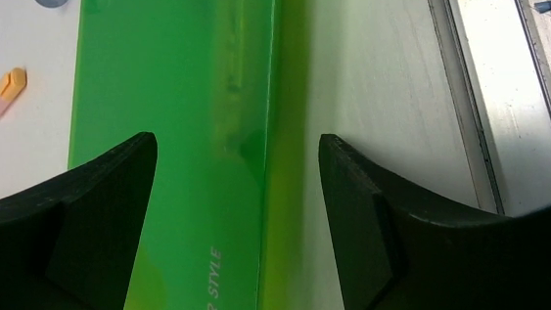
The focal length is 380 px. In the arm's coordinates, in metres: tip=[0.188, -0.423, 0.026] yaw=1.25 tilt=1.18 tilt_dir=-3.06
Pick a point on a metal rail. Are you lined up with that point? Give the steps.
Metal rail: pixel (467, 55)
Spot straight below the gripper: (265, 142)
Error right in the image ≈ 0.077 m
Error up in the image ≈ 0.026 m
Image right, in the arm's axes = (cos(yaw), sin(yaw)) = (cos(1.25), sin(1.25)) = (0.315, 0.949)
Image up, in the arm's axes = (-sin(yaw), cos(yaw)) = (-0.949, 0.315)
Move = error right × image right + error up × image up = 0.077 × (0.315, 0.949) + 0.026 × (-0.949, 0.315) = (0.000, 0.081) m
Target = tip + move = (0.188, -0.423) + (0.000, 0.081) = (0.188, -0.342) m
Distance to move = √(0.000² + 0.081²) = 0.081 m
Lined up (within 0.02 m)? 0.081 ≥ 0.02, so no
